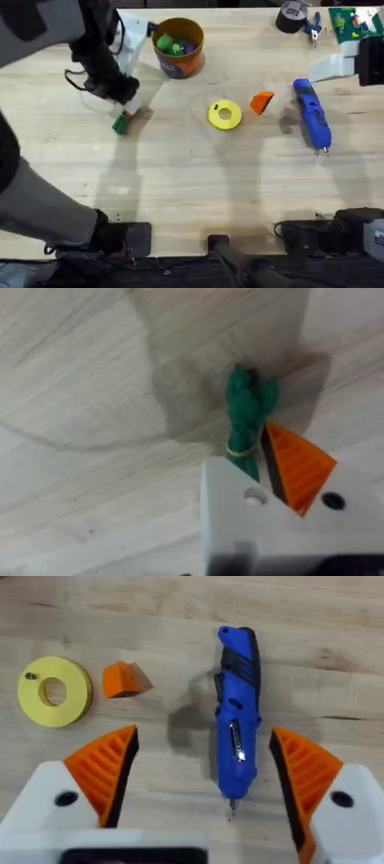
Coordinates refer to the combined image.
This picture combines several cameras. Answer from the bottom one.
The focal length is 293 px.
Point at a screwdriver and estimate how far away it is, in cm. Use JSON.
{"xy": [237, 712], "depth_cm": 34.0}
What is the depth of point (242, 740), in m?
0.34
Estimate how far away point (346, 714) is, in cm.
37.7
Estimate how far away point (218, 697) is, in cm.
35.2
